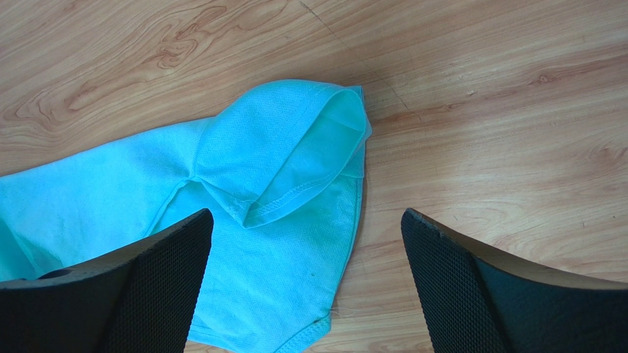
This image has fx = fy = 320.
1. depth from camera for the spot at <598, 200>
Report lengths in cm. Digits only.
19.5
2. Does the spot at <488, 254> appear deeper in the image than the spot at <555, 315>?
Yes.
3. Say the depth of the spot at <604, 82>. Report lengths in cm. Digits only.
18.3
